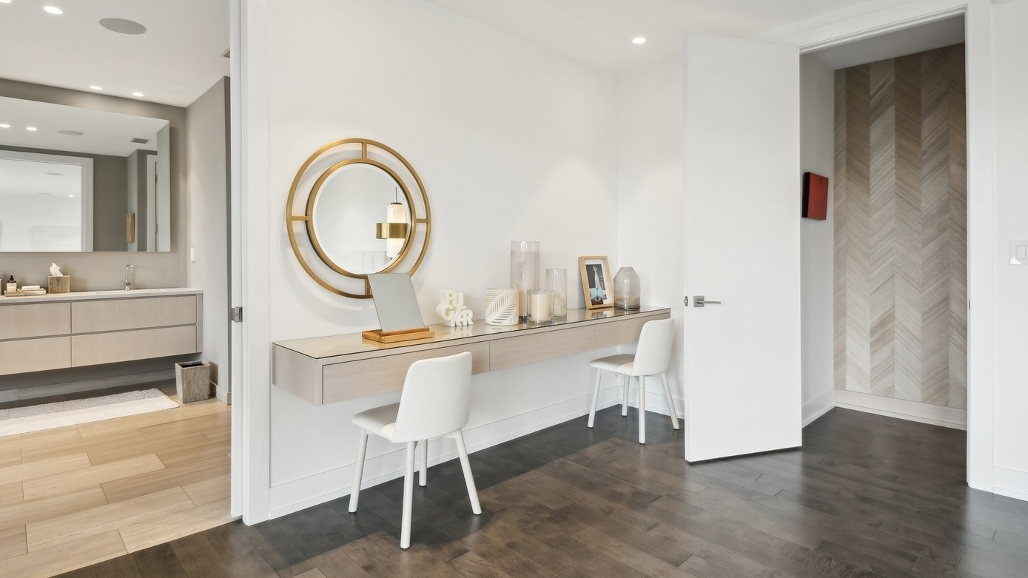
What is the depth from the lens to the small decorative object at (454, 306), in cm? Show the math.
Edges: (435, 310), (471, 310)
True size across the line of sight ≈ 21.0 cm
Apparent size = 471 - 435 = 36 px
Focal length ≈ 490 px
Depth = focal length × true size / apparent size = 490 × 21.0 / 36 = 285.8 cm
